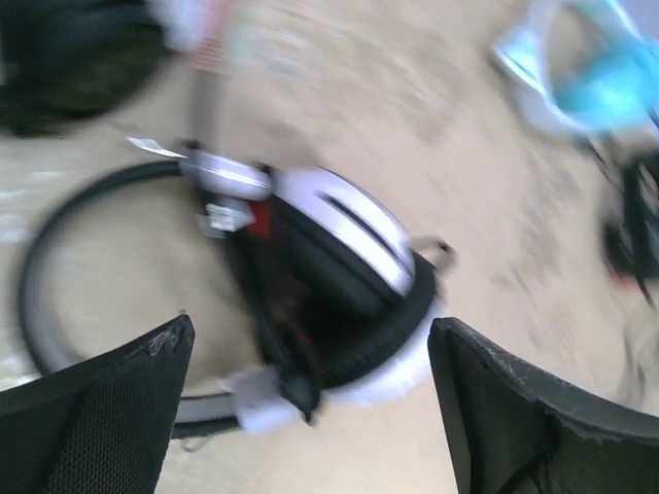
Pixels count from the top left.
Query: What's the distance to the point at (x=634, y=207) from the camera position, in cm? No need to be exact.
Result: The point at (x=634, y=207) sits 48cm from the camera.
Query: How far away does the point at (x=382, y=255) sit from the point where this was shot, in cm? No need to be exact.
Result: The z-distance from the camera to the point at (x=382, y=255) is 21cm.
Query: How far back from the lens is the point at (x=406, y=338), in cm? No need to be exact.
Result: The camera sees the point at (x=406, y=338) at a depth of 21cm.
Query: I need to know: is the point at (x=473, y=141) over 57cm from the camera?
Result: No
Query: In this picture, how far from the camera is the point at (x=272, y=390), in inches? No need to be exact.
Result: The point at (x=272, y=390) appears at a camera distance of 9in.
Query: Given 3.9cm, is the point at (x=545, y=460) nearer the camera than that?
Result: No
